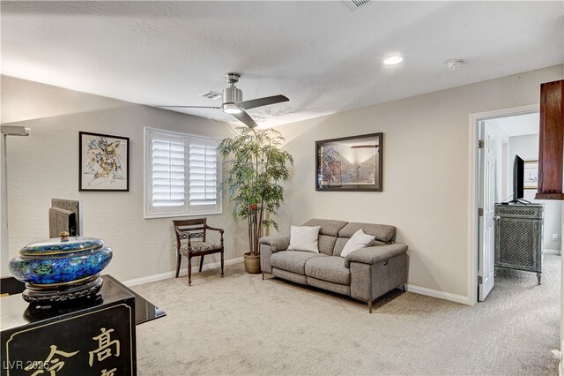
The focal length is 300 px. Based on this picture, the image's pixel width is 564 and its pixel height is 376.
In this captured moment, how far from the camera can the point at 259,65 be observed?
2.91 m

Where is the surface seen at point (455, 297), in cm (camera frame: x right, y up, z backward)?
(203, -128, -350)

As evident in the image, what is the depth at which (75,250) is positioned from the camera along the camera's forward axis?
100cm

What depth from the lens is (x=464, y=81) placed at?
3332 mm

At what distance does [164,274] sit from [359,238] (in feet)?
9.54

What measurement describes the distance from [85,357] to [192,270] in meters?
3.91

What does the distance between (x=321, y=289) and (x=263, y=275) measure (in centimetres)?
96

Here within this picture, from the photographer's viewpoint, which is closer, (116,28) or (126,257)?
(116,28)

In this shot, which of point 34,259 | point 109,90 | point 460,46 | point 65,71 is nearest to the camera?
point 34,259

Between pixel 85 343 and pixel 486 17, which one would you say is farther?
pixel 486 17

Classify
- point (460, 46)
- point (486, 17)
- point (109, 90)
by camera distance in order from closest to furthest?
point (486, 17) < point (460, 46) < point (109, 90)

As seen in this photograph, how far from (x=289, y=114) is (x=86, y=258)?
13.3 ft

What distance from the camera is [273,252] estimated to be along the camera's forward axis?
4.34 meters

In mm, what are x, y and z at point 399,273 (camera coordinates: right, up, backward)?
(1463, -1057, -3713)

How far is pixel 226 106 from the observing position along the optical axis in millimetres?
2951

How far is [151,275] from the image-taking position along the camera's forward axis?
433cm

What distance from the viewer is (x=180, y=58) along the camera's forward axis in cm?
277

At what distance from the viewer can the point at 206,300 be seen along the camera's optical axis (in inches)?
142

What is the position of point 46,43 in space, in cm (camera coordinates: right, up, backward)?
(-195, 119, -248)

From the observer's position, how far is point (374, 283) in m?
3.22

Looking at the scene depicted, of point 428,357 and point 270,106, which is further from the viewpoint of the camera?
point 270,106

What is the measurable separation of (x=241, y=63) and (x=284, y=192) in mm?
2941

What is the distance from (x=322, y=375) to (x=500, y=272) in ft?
13.7
